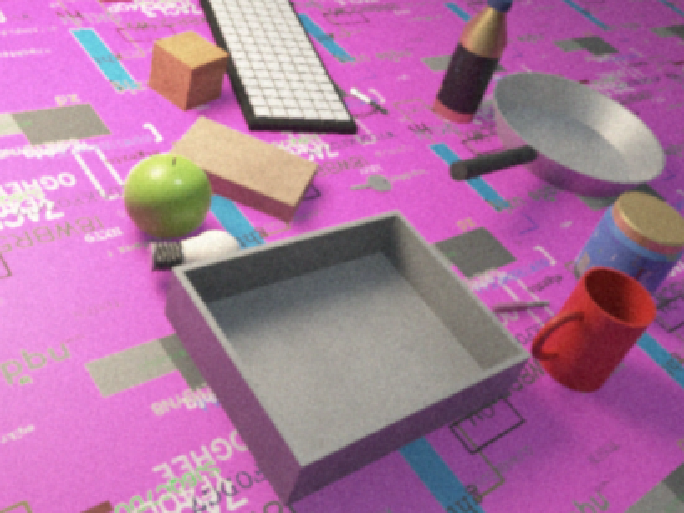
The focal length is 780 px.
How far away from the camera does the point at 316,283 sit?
71.5 cm

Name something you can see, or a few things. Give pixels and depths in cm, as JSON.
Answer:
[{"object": "box", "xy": [248, 169], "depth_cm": 77.2}, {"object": "jar", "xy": [636, 241], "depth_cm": 74.9}, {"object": "block", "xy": [186, 71], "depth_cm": 82.2}, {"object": "bin", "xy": [338, 346], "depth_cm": 66.7}]

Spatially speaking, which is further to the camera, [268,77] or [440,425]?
[268,77]

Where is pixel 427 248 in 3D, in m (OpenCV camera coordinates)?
(0.078, -0.008, 0.713)

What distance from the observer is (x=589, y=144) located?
104.6 cm

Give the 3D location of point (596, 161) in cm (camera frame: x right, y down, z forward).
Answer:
(33.7, -12.6, 101.8)

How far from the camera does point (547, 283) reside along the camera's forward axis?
0.810 meters

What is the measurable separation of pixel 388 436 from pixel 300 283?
0.184 m

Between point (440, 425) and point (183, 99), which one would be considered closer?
point (440, 425)

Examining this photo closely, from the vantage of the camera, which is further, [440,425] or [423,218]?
[423,218]

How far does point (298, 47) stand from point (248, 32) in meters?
0.065

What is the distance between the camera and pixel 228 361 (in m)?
0.570

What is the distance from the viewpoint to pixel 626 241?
75.5cm

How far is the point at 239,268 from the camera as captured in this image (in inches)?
25.73

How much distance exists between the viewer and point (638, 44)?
138.2cm

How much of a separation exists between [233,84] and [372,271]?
0.306 metres

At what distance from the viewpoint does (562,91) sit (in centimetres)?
108.3

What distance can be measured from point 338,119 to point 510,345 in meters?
0.364
